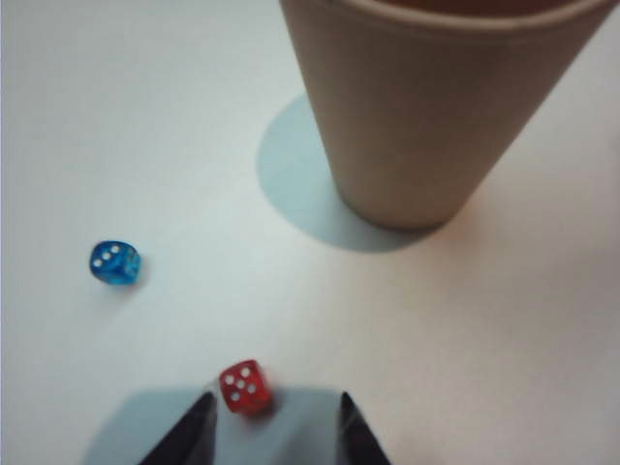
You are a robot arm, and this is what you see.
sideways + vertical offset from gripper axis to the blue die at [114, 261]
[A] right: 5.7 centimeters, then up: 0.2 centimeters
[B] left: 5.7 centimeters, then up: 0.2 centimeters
B
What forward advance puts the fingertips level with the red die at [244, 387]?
2.4 centimeters
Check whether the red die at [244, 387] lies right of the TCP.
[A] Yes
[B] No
B
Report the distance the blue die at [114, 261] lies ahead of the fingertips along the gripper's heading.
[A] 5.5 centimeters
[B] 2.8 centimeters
A
